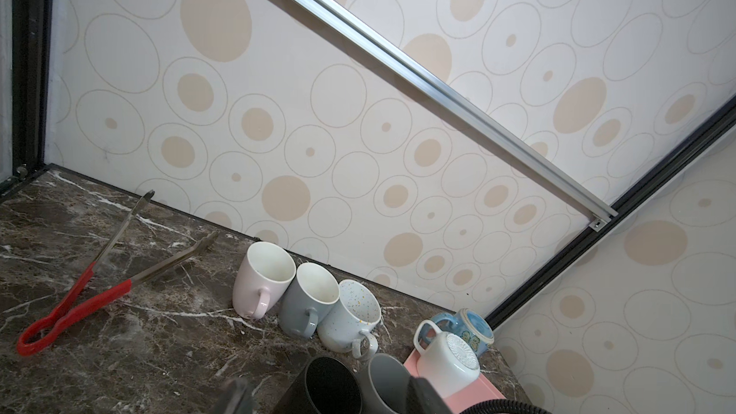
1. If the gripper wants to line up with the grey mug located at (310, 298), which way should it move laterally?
left
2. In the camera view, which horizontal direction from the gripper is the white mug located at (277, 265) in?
left
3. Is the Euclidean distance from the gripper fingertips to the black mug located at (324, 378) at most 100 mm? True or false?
false
